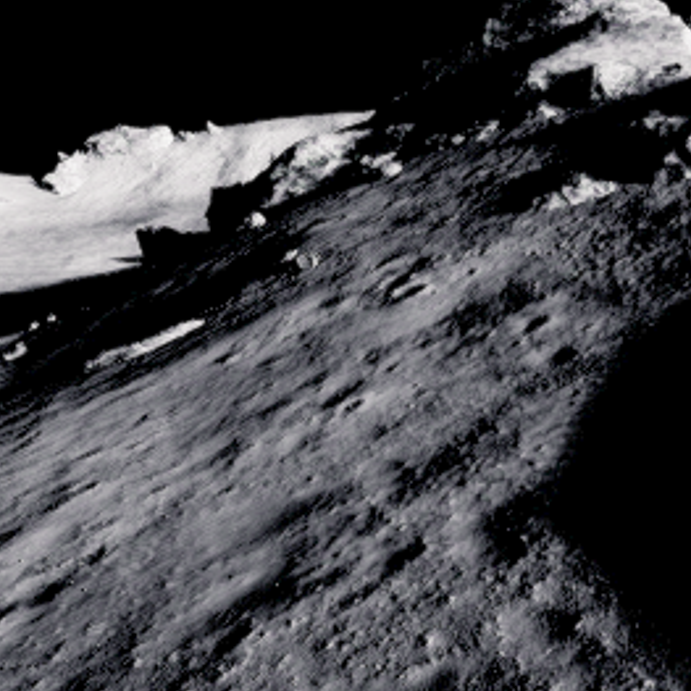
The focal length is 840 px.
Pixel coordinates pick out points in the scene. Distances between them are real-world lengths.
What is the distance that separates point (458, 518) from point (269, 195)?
32452mm

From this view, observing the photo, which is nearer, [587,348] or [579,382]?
[579,382]

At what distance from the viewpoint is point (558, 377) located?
1193cm

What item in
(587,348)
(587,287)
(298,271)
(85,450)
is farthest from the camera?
(298,271)

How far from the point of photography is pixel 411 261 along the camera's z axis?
21.0 m

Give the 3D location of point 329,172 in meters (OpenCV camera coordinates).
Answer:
(-0.53, -7.90, 39.63)

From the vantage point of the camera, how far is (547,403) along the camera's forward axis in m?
11.0

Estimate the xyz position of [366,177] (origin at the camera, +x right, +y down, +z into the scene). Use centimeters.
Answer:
(102, -674, 3470)

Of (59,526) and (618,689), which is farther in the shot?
(59,526)

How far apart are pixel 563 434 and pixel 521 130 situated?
2590 cm

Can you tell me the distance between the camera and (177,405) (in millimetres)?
15141

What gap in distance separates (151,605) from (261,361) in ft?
27.6

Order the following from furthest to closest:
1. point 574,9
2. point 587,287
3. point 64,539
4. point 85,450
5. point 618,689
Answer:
point 574,9 > point 587,287 > point 85,450 > point 64,539 > point 618,689

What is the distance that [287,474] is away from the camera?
10850mm

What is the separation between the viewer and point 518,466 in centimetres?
930

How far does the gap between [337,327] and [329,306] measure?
5.55 feet

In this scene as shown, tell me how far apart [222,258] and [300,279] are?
28.0ft

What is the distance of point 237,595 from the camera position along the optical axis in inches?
318

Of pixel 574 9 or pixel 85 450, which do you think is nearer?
pixel 85 450

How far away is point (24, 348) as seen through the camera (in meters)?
30.2

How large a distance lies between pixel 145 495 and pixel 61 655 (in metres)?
3.44

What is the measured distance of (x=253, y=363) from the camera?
1649 cm

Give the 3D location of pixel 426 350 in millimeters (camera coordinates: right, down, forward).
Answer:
(1465, 122, 14464)
